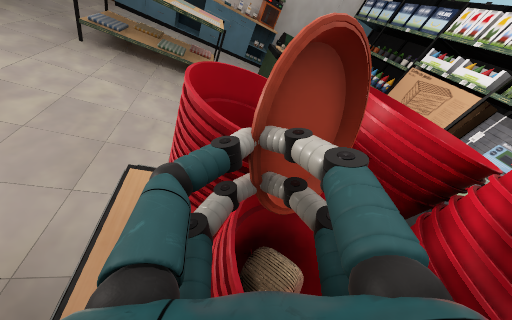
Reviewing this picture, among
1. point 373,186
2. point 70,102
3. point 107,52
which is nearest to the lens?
point 373,186

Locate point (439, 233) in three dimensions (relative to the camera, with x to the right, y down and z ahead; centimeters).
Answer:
(32.1, 12.8, 32.5)

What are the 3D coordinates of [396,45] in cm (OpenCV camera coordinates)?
(272.3, -221.9, 360.2)

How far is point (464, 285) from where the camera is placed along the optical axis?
0.876 ft

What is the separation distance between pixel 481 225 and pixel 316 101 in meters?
0.343

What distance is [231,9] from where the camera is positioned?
3987 millimetres

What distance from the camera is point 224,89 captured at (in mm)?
467

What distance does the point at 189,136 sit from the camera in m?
0.303

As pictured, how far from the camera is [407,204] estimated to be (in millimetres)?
487

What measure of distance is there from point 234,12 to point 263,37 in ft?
3.672

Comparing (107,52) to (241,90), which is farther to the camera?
(107,52)

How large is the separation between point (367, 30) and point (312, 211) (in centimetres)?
599.1

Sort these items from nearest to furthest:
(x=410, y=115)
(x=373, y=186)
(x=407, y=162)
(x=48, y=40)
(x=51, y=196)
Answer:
(x=373, y=186)
(x=407, y=162)
(x=410, y=115)
(x=51, y=196)
(x=48, y=40)

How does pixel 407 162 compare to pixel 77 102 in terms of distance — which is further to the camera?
pixel 77 102

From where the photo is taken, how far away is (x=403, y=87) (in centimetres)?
272.2

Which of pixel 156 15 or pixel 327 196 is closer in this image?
pixel 327 196

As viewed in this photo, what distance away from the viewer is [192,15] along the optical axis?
2.237m

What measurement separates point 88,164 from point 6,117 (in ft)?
2.029

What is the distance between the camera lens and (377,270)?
4.0 cm

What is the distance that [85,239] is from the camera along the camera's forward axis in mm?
943

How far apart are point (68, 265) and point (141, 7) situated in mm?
4849

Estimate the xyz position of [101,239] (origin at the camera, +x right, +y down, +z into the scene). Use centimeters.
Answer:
(-41.0, 21.1, 49.3)

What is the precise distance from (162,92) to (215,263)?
245.0 centimetres
